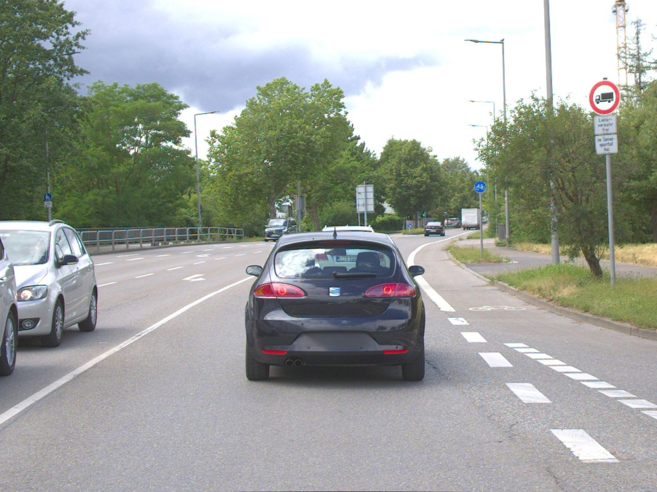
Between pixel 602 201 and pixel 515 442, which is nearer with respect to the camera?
pixel 515 442

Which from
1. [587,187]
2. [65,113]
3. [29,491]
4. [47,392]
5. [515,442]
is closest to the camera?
[29,491]

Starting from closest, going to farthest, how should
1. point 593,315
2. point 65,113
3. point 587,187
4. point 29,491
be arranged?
point 29,491 → point 593,315 → point 587,187 → point 65,113

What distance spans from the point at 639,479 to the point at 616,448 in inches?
48.1

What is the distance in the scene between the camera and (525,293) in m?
29.3

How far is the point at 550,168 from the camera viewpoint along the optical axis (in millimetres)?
25177

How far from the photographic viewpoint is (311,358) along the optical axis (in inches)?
493

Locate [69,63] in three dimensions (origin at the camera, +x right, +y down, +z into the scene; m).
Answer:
(-12.99, -9.08, 70.52)

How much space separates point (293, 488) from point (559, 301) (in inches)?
664

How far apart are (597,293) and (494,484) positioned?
52.9 feet

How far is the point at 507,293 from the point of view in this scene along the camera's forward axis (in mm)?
29846

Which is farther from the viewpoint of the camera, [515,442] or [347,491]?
[515,442]

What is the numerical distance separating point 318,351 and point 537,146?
549 inches

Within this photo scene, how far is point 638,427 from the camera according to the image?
1072 centimetres

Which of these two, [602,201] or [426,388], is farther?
[602,201]

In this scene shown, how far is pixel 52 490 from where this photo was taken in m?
8.20

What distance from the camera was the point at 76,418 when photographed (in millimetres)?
11175

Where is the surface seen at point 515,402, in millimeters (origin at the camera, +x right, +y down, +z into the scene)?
(1620, 1353, 12220)

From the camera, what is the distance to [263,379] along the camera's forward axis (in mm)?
12918

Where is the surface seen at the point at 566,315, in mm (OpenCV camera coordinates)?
(3901, 1135, 23001)

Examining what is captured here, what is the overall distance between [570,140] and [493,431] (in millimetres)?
15646

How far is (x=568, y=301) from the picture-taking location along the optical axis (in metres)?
23.9

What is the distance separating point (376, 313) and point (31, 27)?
5947 centimetres
